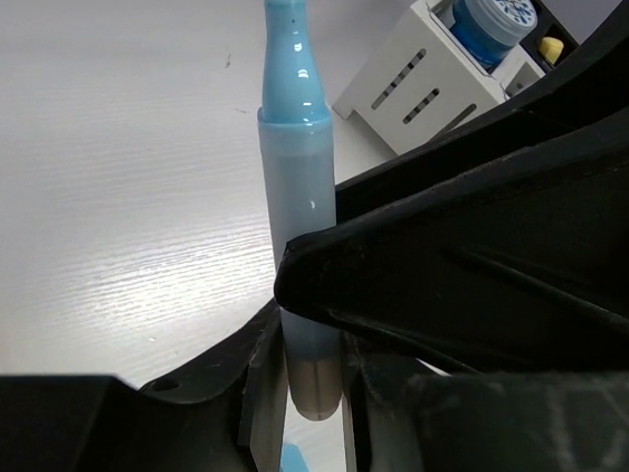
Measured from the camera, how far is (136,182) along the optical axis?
32.1 cm

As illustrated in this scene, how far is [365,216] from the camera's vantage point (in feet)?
0.285

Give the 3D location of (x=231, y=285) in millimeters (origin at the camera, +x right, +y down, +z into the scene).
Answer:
(-61, 37, 323)

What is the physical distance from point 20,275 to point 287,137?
25.4 centimetres

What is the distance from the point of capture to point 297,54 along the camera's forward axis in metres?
0.080

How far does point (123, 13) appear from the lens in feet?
1.230

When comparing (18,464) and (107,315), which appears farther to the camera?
(107,315)

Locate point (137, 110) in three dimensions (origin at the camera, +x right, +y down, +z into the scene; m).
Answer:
(-0.136, -0.097, 0.345)

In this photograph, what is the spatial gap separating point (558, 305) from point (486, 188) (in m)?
0.026

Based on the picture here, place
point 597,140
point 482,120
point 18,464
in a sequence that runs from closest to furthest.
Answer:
point 18,464, point 597,140, point 482,120

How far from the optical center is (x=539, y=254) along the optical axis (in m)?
0.076

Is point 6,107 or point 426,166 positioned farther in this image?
point 6,107

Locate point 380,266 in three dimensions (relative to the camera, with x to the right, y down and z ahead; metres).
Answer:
(0.013, 0.006, 0.084)

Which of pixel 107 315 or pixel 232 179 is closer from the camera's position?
pixel 107 315

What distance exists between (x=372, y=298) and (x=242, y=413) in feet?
0.108

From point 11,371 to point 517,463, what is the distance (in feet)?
0.945

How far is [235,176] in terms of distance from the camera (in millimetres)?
362

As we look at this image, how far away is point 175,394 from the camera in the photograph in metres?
0.069

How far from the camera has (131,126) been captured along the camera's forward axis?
337mm

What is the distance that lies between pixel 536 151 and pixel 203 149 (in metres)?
0.314

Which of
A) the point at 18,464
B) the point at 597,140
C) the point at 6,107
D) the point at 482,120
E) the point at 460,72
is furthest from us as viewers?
the point at 460,72

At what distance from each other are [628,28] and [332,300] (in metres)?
0.084

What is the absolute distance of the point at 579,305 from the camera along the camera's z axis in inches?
3.04
